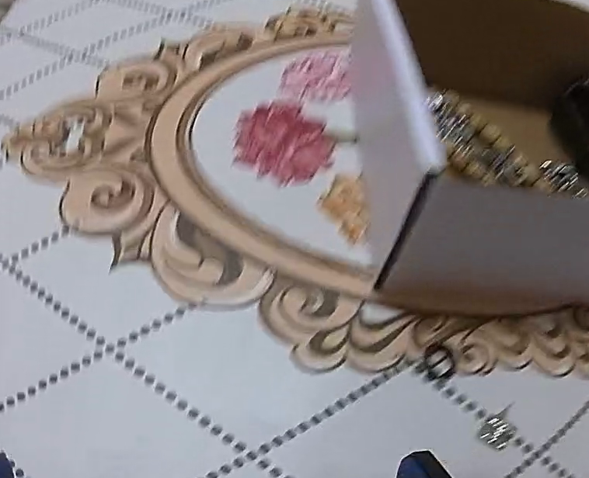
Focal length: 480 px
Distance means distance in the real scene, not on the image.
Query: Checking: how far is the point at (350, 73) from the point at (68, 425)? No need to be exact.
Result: Around 8 inches
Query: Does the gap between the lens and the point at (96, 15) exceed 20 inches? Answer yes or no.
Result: No
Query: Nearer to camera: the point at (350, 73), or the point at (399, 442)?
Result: The point at (399, 442)
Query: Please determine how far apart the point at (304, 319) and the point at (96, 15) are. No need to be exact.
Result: Around 9 inches
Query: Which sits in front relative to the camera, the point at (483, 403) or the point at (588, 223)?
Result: The point at (588, 223)
